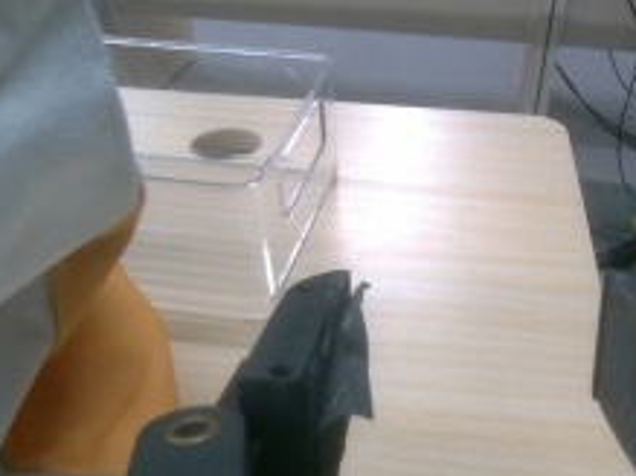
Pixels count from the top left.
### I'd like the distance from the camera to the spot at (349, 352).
9.2 centimetres

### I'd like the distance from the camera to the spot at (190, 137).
48.9 centimetres

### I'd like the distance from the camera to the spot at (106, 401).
28.1 centimetres

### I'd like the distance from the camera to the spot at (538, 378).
28.1 centimetres

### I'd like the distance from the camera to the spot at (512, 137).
47.2 centimetres

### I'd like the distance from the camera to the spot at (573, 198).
39.9 centimetres

